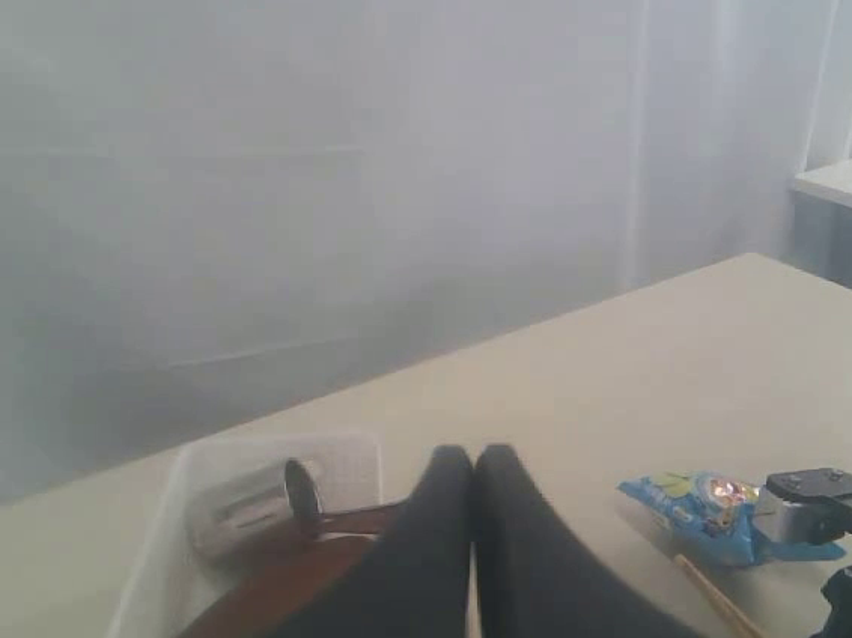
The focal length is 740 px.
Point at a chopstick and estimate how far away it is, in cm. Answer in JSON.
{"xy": [744, 628], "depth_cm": 52.9}
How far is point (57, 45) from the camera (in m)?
0.758
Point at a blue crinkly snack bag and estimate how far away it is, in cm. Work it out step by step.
Location: (708, 507)
Edges: (706, 556), (754, 486)
Size in the image = √((754 - 706)² + (556 - 486)²) = 85 px
Physical size ≈ 6.3 cm
Distance = focal length × physical size / size in the image = 740 × 6.3 / 85 = 54.8 cm
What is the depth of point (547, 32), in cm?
103.0
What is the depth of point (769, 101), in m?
1.338
